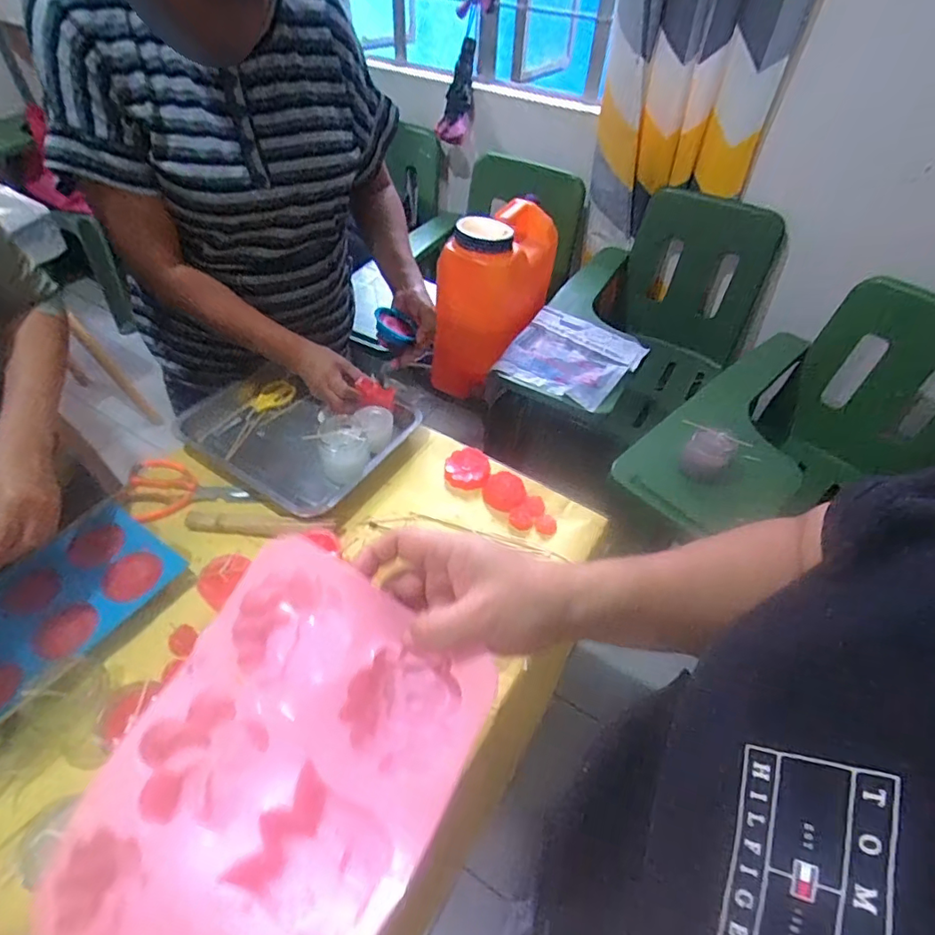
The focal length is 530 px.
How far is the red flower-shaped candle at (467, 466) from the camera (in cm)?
79.9
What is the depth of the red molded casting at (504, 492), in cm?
77.7
